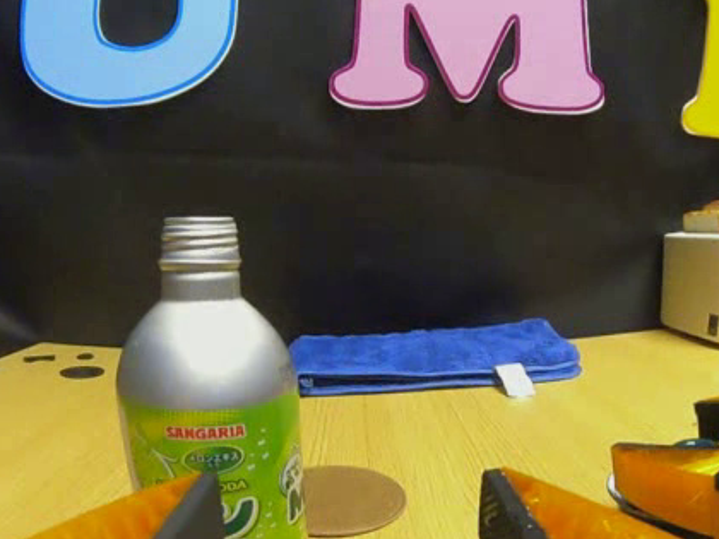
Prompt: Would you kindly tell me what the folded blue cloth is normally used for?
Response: Wiping or drying things

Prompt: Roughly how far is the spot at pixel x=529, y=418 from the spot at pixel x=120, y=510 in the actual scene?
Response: approximately 44.1 cm

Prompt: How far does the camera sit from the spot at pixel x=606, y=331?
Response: approximately 78.7 cm

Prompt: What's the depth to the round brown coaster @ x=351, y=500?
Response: approximately 34.0 cm

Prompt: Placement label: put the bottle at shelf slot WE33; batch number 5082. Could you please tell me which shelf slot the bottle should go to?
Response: The bottle should go to shelf slot WE33.

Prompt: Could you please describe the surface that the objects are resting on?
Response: The objects are resting on a light yellowish wood-grain tabletop.

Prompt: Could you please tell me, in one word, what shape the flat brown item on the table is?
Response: Round

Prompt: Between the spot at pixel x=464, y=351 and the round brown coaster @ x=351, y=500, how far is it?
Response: approximately 35.7 cm

